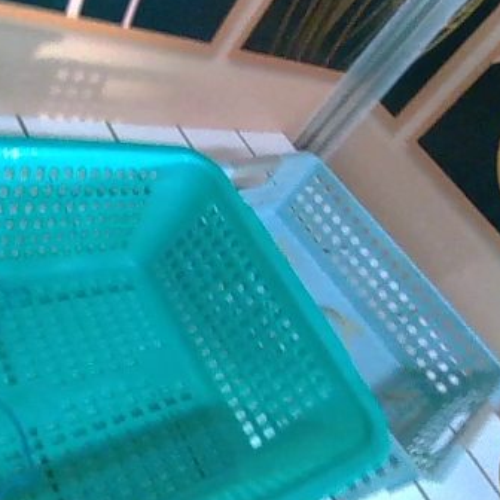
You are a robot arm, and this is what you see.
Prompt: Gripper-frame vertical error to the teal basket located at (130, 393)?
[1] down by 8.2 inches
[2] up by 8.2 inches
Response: 1

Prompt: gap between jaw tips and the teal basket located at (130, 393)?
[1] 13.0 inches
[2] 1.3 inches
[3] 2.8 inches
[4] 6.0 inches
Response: 1

